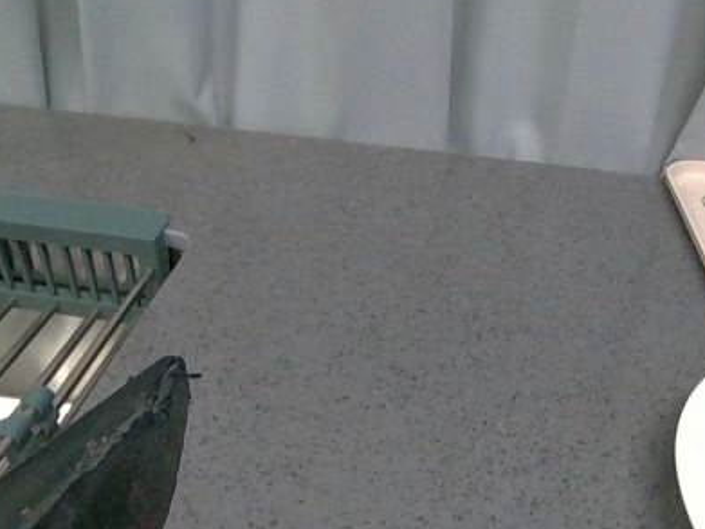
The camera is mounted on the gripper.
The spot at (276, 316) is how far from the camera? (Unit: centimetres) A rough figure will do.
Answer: 48 centimetres
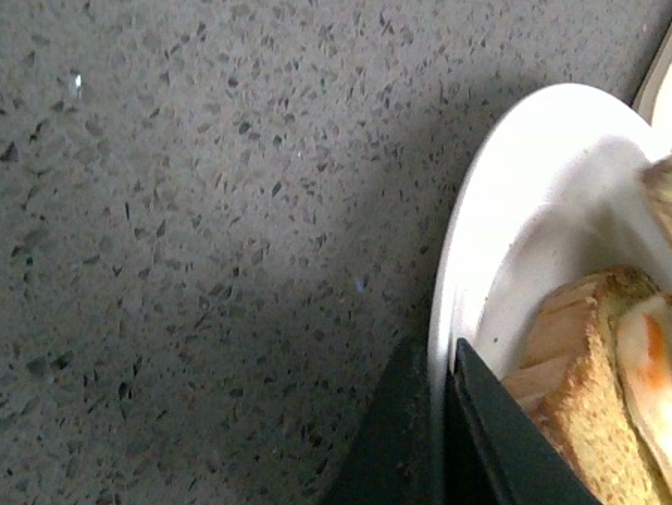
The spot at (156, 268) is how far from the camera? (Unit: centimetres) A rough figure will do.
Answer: 10 centimetres
